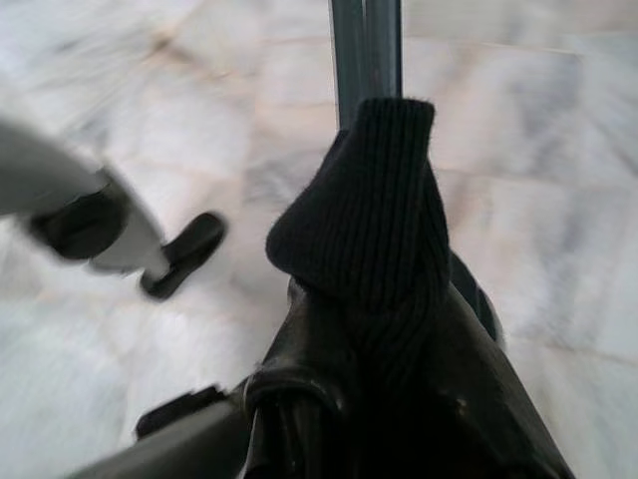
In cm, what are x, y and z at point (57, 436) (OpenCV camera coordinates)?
(-43.1, 33.4, 66.0)

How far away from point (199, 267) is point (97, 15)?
61.3cm

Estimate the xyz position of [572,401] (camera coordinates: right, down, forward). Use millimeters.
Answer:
(406, 266, 634)

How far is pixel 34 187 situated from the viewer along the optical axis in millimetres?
316

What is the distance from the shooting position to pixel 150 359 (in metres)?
0.672

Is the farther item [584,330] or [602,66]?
[602,66]

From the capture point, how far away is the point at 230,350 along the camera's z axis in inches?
26.20

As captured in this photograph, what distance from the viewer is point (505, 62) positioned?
31.76 inches

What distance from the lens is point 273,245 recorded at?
0.073 metres

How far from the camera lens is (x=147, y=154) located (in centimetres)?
76.3

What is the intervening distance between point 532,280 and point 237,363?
514mm

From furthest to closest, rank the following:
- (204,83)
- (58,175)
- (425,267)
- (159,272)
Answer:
(204,83) → (159,272) → (58,175) → (425,267)

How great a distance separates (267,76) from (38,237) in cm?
54.7

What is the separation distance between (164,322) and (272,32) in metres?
0.596

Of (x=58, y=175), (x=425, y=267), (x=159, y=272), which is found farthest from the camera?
(x=159, y=272)

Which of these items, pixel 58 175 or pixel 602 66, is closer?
pixel 58 175

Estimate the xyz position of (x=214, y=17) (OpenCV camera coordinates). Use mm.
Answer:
(-215, -450, 827)

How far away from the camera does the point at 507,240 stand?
2.254ft

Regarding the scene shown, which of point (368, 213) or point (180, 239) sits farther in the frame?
point (180, 239)

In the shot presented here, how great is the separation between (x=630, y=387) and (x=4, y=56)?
133.9 centimetres

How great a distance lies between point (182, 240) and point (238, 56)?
39.2 centimetres

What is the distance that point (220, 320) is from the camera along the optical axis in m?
0.677

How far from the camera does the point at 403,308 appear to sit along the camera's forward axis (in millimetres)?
60
